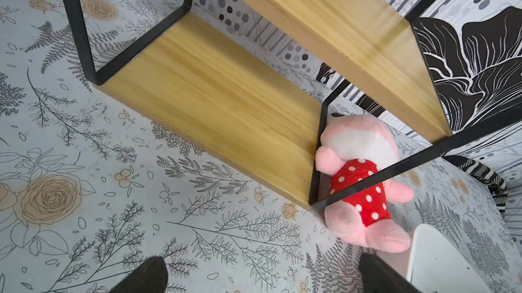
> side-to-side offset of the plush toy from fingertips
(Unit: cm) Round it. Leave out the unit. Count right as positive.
+13
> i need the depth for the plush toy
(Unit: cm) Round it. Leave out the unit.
28
